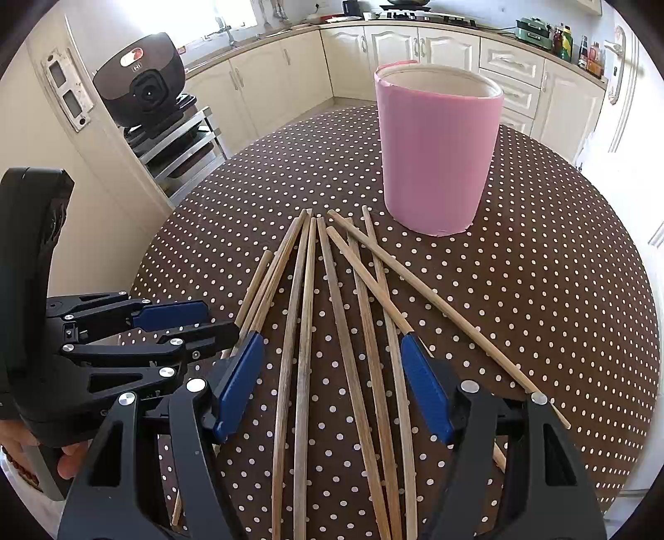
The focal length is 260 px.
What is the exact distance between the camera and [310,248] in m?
0.19

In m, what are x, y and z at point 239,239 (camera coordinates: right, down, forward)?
(-0.078, -0.028, 0.214)

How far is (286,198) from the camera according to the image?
22.9 centimetres

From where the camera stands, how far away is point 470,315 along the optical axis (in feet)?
0.48

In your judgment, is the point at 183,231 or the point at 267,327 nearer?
the point at 267,327

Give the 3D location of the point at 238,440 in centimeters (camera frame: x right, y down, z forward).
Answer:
(-5.8, 10.7, 13.0)

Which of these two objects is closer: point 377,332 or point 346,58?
point 377,332

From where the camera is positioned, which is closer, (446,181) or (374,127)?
(446,181)

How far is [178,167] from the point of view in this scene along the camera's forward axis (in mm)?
709

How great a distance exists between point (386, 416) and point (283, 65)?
76.60 inches

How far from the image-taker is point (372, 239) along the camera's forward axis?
0.19 meters

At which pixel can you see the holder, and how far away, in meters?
(436, 154), 0.123 meters

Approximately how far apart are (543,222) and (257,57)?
69.42 inches

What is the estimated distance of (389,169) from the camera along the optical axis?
0.526 feet

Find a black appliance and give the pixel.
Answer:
[141, 87]

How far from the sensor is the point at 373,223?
7.81 inches

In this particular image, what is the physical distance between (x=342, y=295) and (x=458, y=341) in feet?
0.27

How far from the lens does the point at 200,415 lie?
6.2 centimetres

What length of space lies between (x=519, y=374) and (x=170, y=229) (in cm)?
33.6
